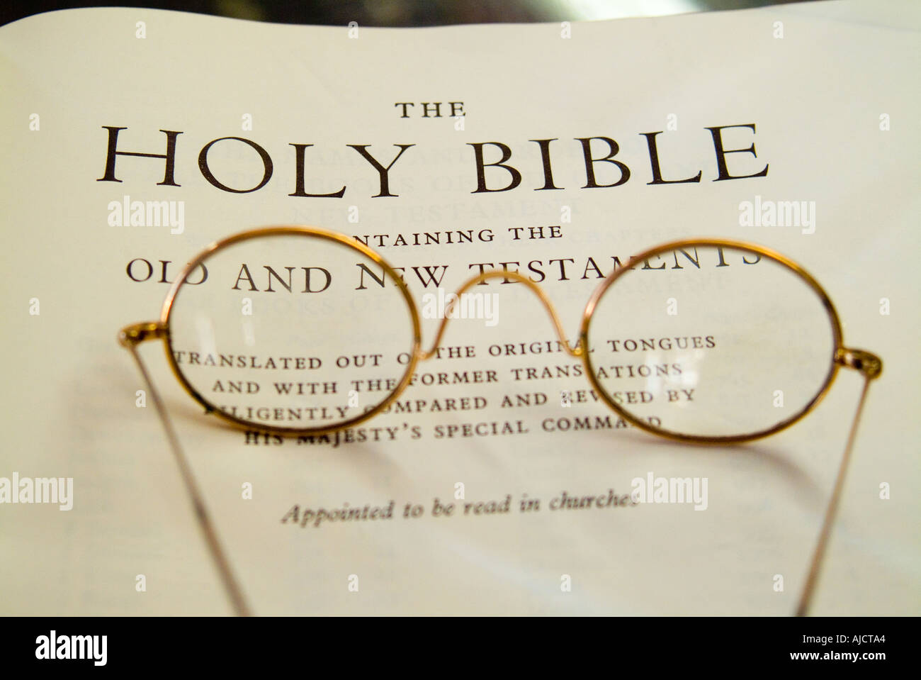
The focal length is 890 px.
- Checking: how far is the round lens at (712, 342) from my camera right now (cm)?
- That's 15.4 centimeters.
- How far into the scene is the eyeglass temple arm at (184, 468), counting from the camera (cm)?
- Close to 13.7 centimeters.
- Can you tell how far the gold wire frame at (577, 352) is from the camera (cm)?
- 15.4 centimeters.
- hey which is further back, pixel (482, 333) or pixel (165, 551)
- It would be pixel (482, 333).
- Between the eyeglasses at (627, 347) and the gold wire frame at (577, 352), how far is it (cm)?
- I get 0.9 centimeters.
